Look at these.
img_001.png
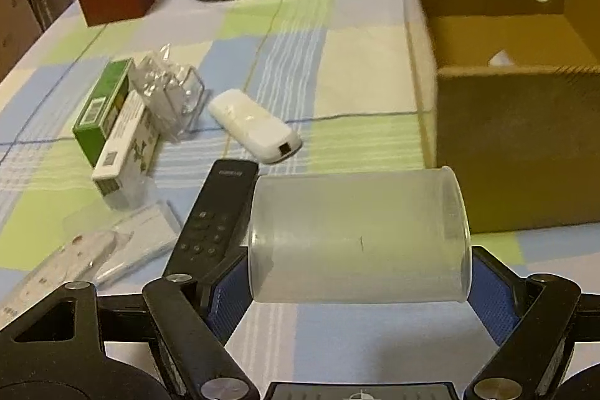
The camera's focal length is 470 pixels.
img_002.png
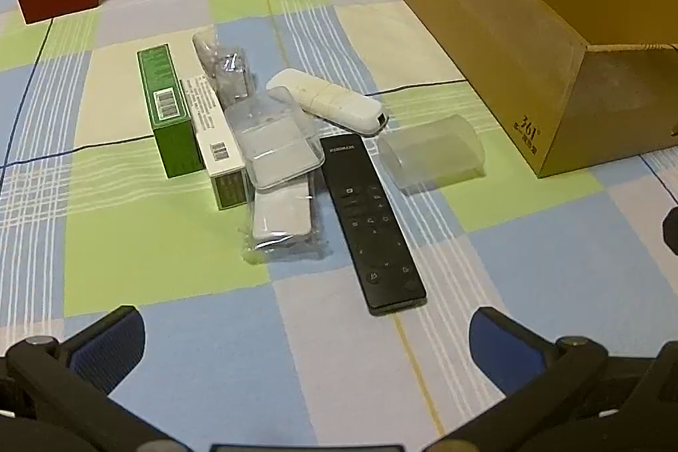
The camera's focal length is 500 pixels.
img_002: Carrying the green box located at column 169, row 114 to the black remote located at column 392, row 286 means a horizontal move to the right in the frame.
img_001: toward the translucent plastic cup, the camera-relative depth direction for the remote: closer
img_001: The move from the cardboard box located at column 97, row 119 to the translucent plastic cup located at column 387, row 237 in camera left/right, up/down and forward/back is 23.5 centimetres to the right, 4.8 centimetres down and 22.8 centimetres back.
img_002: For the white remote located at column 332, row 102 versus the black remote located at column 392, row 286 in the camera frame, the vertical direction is up.
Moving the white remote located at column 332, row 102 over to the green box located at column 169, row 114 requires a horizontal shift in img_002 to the left.
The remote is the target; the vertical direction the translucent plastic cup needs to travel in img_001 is up.
